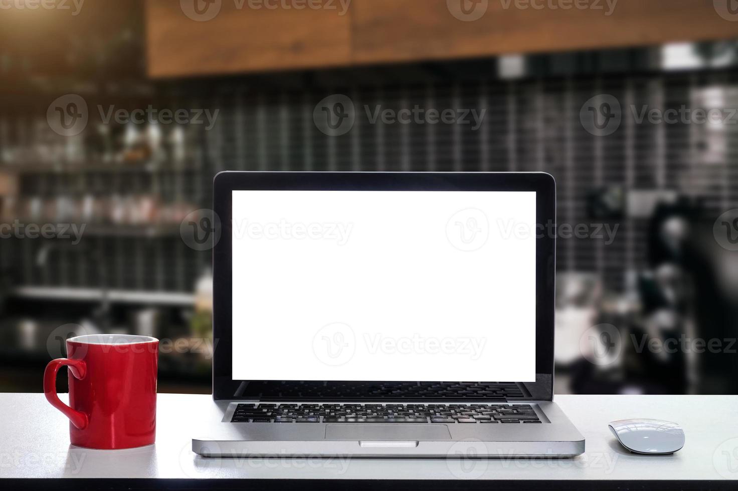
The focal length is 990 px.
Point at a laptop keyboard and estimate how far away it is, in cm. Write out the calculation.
Location: (384, 414)
Endpoints: (233, 414), (536, 417)
Size in the image = sqrt((536 - 233)^2 + (417 - 414)^2) = 303 px
Physical size ≈ 27.2 cm
Distance = focal length * physical size / size in the image = 990 * 27.2 / 303 = 88.9 cm
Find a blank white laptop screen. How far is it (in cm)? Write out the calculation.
Location: (383, 286)
Endpoints: (232, 284), (533, 288)
Size in the image = sqrt((533 - 232)^2 + (288 - 284)^2) = 301 px
Physical size ≈ 29.2 cm
Distance = focal length * physical size / size in the image = 990 * 29.2 / 301 = 96.0 cm
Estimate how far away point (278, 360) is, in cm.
95.8
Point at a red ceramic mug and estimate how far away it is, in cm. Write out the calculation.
Location: (109, 390)
Endpoints: (101, 334), (116, 447)
Size in the image = sqrt((116 - 101)^2 + (447 - 334)^2) = 114 px
Physical size ≈ 9.8 cm
Distance = focal length * physical size / size in the image = 990 * 9.8 / 114 = 85.1 cm
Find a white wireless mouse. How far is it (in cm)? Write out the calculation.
Location: (649, 436)
Endpoints: (610, 430), (683, 440)
Size in the image = sqrt((683 - 610)^2 + (440 - 430)^2) = 74 px
Physical size ≈ 6.2 cm
Distance = focal length * physical size / size in the image = 990 * 6.2 / 74 = 82.9 cm
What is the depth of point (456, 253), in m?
0.958
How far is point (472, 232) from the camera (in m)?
0.958
